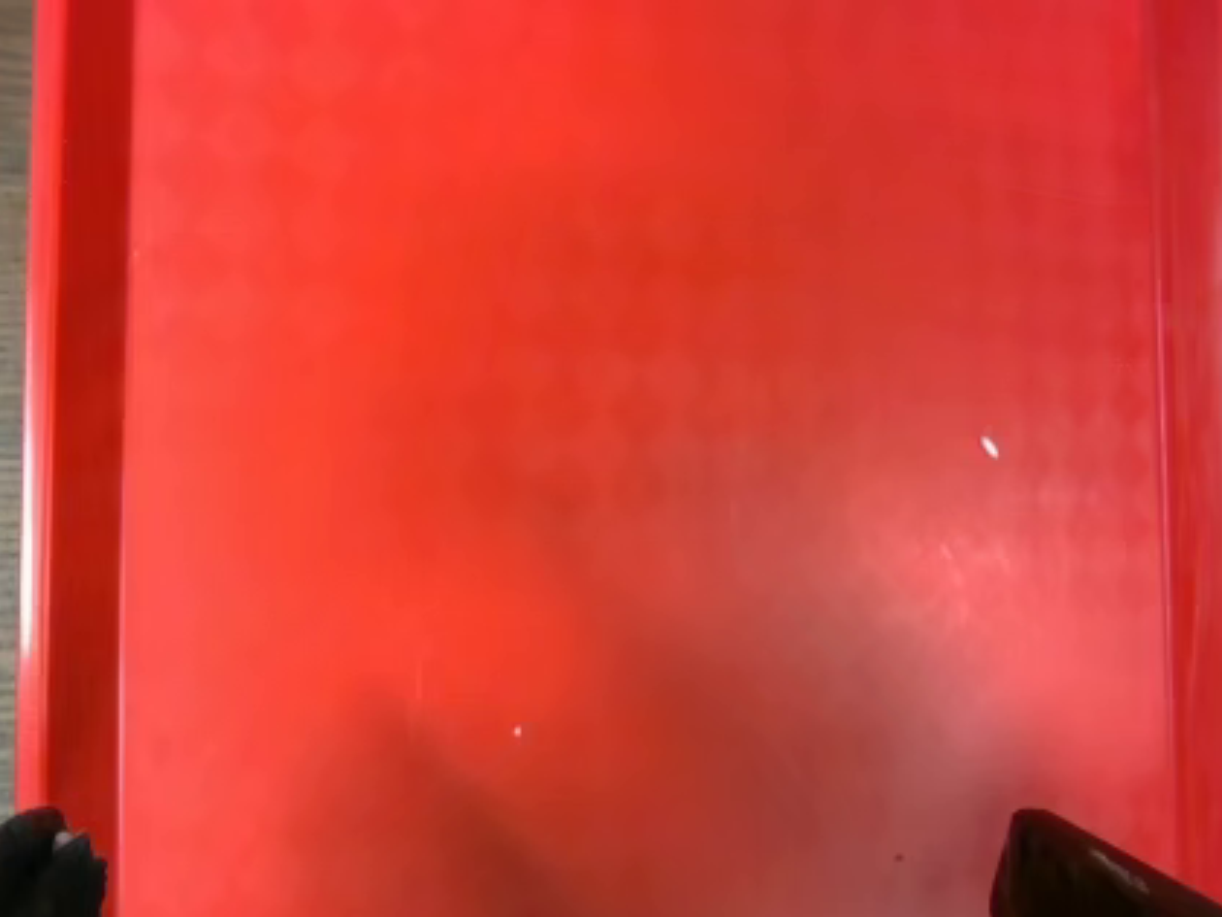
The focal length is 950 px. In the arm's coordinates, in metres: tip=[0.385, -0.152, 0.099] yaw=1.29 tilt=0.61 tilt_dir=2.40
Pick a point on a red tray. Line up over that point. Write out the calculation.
Red tray: at (638, 554)
Spot straight below the gripper: (388, 729)
Offset right in the image ≈ 0.055 m
Offset up in the image ≈ 0.037 m
Image right, in the arm's axes = (cos(yaw), sin(yaw)) = (cos(1.29), sin(1.29)) = (0.277, 0.961)
Image up, in the arm's axes = (-sin(yaw), cos(yaw)) = (-0.961, 0.277)
Move = offset right × image right + offset up × image up = 0.055 × (0.277, 0.961) + 0.037 × (-0.961, 0.277) = (-0.020, 0.063) m
Goal = tip + move = (0.385, -0.152) + (-0.020, 0.063) = (0.365, -0.089) m
Length of the move = √((-0.020)² + 0.063²) = 0.066 m
Already lined up (within 0.02 m)? 0.066 ≥ 0.02, so no
